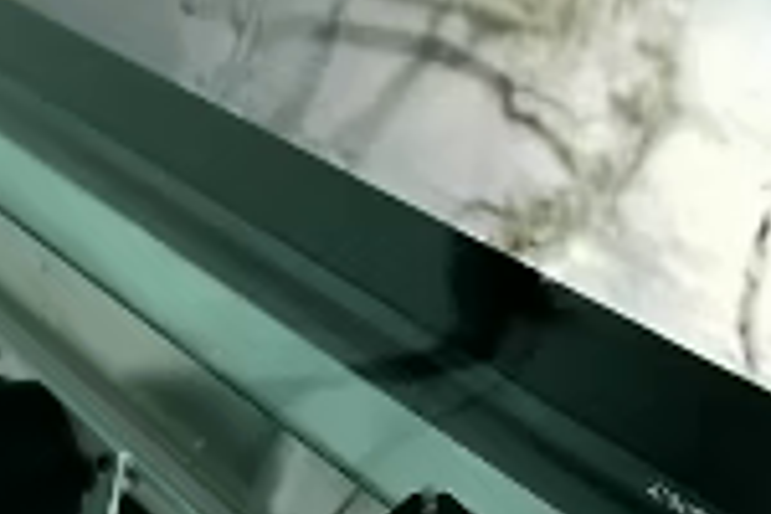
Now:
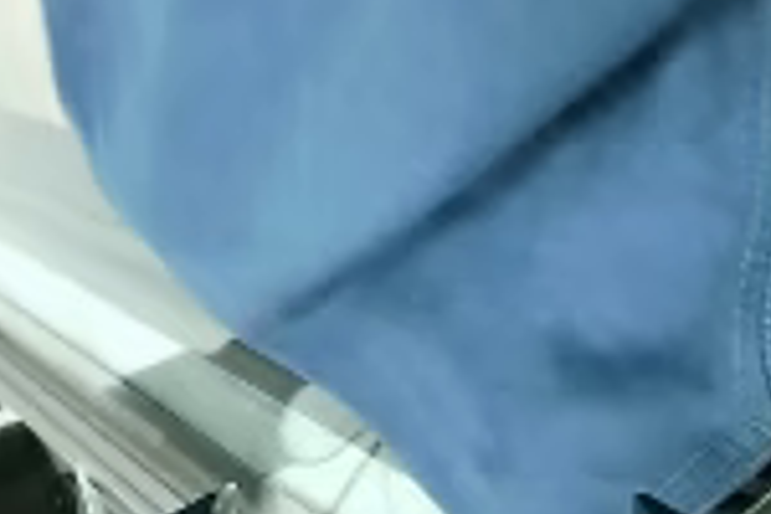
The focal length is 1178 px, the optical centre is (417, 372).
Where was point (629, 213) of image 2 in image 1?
out of view
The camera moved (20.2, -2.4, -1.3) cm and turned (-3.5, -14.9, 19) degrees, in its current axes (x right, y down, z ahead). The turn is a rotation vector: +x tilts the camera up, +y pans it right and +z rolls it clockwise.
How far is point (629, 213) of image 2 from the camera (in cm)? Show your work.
Same point in image 1: out of view, so can't triangulate
Depth ≈ 22.2 cm
